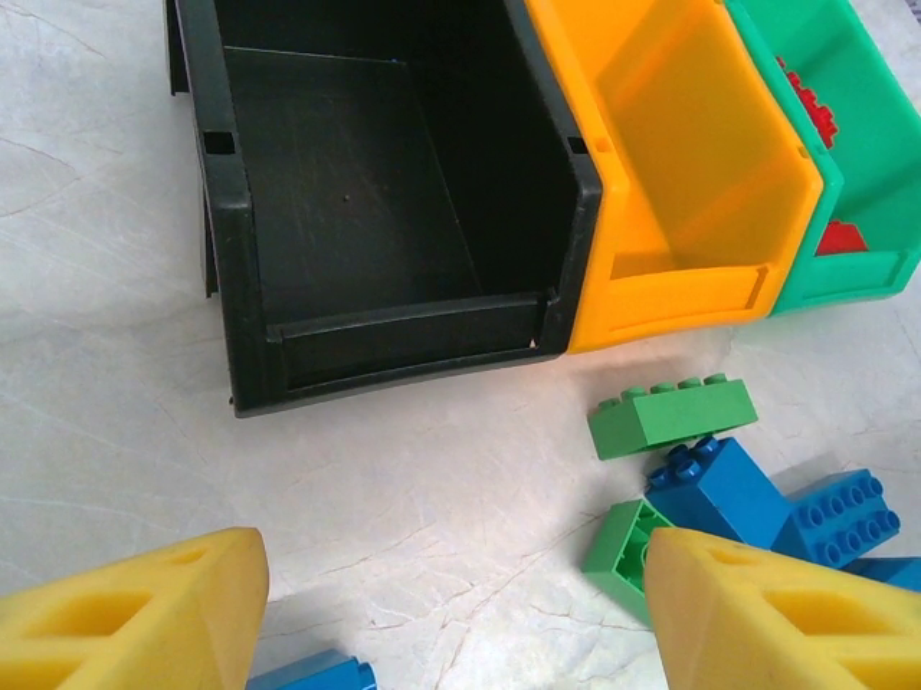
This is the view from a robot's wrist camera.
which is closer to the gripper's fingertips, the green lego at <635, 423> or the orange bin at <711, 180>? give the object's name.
green lego
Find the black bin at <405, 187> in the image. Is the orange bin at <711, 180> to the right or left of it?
right
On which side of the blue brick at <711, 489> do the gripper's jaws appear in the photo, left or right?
left
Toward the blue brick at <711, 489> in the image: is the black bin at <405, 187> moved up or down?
down
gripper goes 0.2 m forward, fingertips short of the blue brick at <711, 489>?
no
